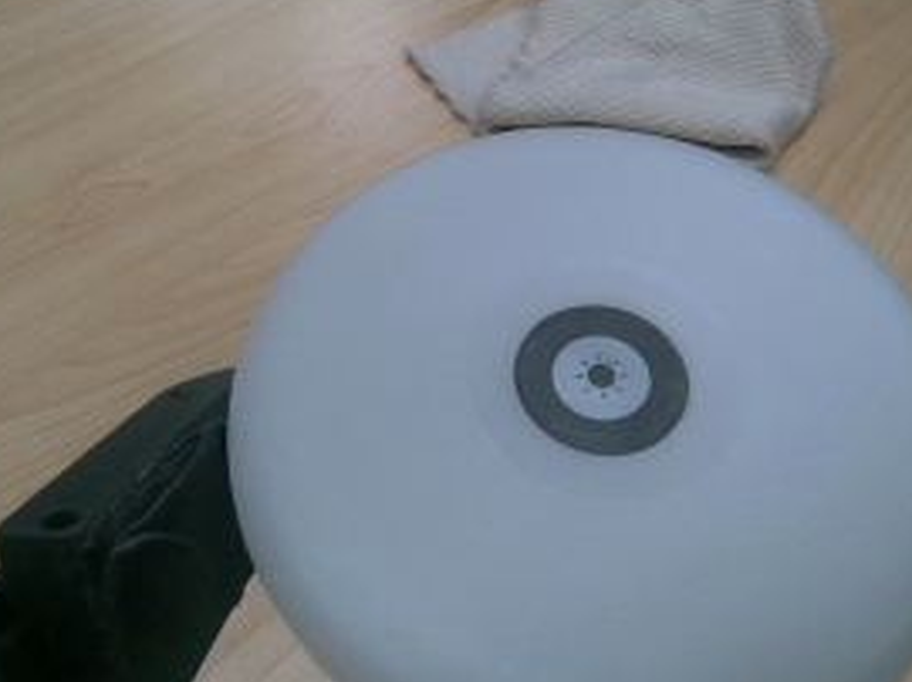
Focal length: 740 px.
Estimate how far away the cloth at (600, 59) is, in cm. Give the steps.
Actual span ≈ 16.1 cm
Opposite edges: (413, 59), (825, 59)
Span in pixels = 825 - 413 = 412 px
Depth = focal length · actual span / span in pixels = 740 · 16.1 / 412 = 28.9 cm
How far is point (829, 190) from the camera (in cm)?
26.8
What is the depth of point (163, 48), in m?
0.295
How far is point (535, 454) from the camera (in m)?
0.069
